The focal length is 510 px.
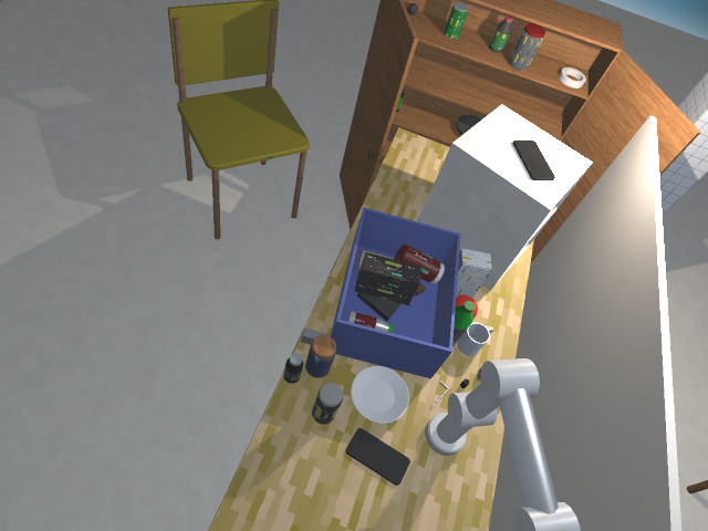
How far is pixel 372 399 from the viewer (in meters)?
1.348

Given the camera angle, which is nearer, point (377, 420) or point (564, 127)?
point (377, 420)

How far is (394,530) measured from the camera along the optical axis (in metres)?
1.180

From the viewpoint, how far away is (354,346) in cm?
135.7

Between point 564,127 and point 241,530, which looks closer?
point 241,530

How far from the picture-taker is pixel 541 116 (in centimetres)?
225.4

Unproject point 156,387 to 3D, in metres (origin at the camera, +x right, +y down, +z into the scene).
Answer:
(-0.725, 0.449, 1.884)

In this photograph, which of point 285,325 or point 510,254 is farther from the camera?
point 285,325

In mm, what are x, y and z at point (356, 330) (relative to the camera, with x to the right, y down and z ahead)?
(7, 162, 1288)

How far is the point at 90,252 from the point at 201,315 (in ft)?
1.829

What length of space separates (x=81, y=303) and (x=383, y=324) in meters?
1.290

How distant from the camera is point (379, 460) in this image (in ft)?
4.123

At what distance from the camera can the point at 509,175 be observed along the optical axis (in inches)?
54.39

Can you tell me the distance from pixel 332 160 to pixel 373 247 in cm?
124.4

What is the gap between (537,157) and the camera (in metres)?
1.436

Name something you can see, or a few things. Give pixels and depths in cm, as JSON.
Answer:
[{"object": "jar", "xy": [328, 403], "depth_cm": 118.4}, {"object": "mug", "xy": [478, 335], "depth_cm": 149.9}, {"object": "bottle", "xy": [293, 368], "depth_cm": 127.4}]

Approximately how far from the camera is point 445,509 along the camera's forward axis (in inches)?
48.35

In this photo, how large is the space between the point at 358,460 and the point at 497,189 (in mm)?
797
